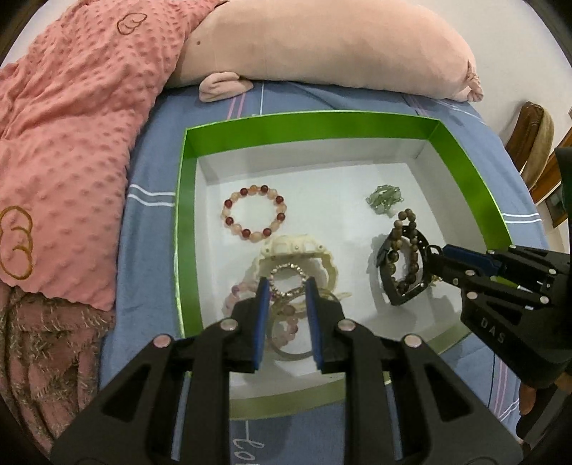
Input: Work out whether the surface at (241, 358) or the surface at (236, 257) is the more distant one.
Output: the surface at (236, 257)
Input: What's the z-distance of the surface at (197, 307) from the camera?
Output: 126 millimetres
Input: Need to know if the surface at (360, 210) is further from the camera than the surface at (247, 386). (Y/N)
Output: Y
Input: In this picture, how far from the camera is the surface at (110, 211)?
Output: 164 millimetres
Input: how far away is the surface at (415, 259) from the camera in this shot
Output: 181 millimetres
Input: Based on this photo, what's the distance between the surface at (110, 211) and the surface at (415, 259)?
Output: 298 millimetres
